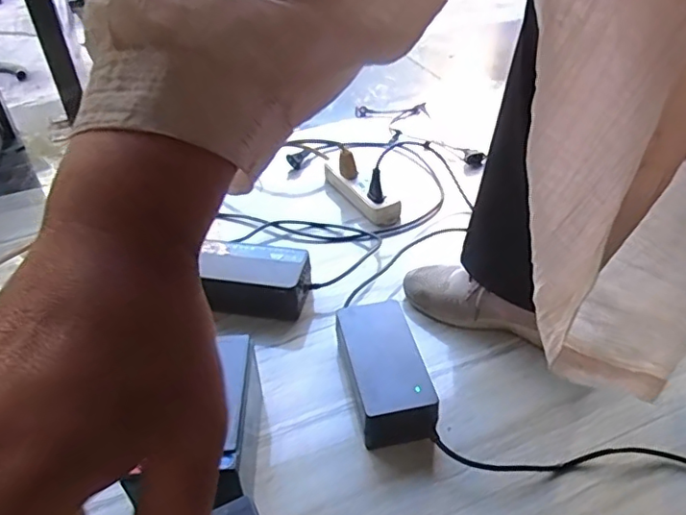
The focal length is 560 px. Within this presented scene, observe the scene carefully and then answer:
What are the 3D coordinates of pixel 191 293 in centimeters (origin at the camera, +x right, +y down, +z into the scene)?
(-4.9, 1.2, 18.2)

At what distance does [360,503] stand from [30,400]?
446 millimetres

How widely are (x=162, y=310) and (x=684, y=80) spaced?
19.0 centimetres

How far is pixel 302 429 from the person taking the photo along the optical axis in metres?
0.61

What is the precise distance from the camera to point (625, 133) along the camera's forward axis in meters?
0.24

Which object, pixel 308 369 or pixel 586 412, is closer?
pixel 586 412

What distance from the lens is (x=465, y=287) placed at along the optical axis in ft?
2.26

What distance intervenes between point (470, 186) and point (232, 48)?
877 millimetres

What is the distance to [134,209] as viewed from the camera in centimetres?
17.9

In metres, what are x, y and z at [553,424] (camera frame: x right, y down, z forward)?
(0.224, 0.177, 0.598)

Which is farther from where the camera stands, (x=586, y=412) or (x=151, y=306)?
(x=586, y=412)

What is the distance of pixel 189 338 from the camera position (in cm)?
17.5

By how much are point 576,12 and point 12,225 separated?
951mm

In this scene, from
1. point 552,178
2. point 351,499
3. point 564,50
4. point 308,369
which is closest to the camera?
point 564,50

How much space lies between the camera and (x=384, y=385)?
570 millimetres

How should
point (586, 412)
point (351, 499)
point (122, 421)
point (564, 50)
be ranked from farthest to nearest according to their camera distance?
1. point (586, 412)
2. point (351, 499)
3. point (564, 50)
4. point (122, 421)

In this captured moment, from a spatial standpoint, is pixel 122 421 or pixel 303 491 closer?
pixel 122 421

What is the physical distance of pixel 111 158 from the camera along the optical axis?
0.602 ft

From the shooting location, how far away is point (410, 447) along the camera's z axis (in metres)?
0.58

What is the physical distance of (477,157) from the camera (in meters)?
1.02

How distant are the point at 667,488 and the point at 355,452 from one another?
299mm

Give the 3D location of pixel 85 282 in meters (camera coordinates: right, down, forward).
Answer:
(-0.077, 0.008, 0.168)

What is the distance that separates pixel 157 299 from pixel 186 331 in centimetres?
1.4
